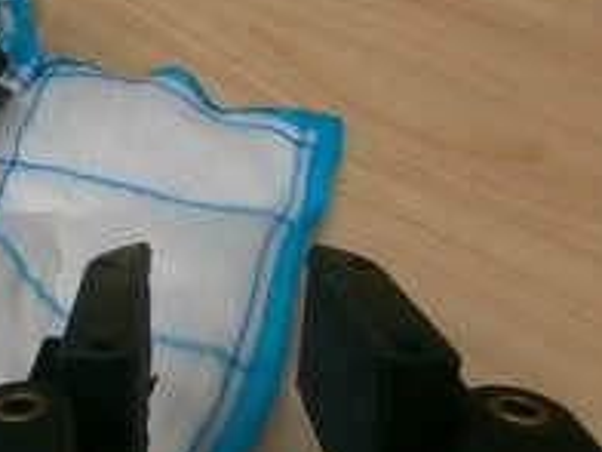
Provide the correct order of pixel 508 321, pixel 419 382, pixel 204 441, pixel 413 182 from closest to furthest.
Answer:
pixel 419 382, pixel 204 441, pixel 508 321, pixel 413 182

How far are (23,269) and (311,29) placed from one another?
0.127m

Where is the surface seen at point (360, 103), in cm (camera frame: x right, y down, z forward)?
(1.7, -3.7, 21.5)

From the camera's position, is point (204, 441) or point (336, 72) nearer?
point (204, 441)

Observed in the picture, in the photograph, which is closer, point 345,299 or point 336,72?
point 345,299

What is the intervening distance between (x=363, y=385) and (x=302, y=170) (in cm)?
11.8

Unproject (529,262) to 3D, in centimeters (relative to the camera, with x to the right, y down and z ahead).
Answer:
(5.6, 1.0, 18.5)

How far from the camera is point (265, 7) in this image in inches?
9.47

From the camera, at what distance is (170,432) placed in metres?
0.148

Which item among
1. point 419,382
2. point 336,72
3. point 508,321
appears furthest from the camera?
point 336,72

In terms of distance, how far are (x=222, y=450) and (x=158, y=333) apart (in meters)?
0.034

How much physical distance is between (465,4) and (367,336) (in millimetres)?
190

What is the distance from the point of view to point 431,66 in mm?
226

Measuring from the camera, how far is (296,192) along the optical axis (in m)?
0.190

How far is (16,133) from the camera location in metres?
0.193

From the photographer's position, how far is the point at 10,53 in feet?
0.694

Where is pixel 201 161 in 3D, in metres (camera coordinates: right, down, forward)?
(-0.029, -0.019, 0.192)

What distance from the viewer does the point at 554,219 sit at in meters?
0.193

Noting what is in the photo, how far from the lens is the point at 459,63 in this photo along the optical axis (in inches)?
8.96

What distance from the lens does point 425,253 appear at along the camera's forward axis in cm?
18.4

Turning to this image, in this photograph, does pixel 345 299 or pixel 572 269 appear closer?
pixel 345 299

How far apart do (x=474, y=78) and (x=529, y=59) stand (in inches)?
0.76

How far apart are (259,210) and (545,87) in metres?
0.097
